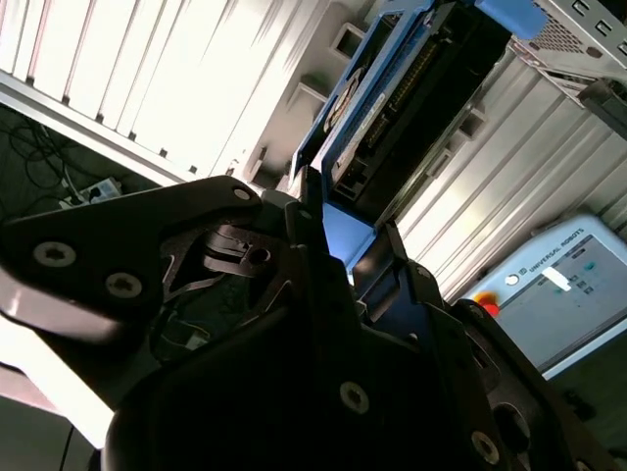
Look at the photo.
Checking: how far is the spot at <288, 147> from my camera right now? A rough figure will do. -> approx. 46 centimeters
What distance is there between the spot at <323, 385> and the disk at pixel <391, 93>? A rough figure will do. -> approx. 10 centimeters
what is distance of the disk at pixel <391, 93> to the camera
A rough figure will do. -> approx. 13 centimeters
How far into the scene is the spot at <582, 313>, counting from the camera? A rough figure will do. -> approx. 55 centimeters
